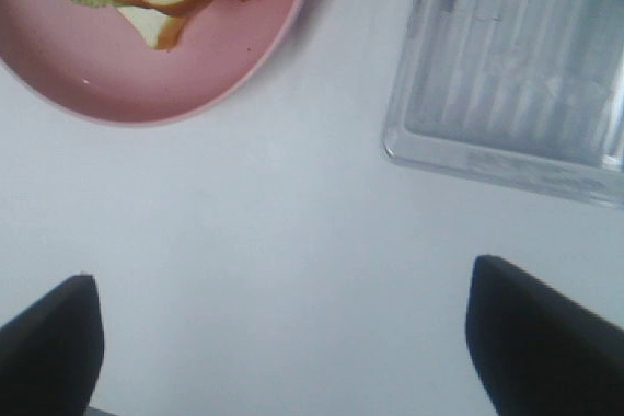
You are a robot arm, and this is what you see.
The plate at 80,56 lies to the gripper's left.
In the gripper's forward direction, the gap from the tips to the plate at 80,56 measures 22.0 cm.
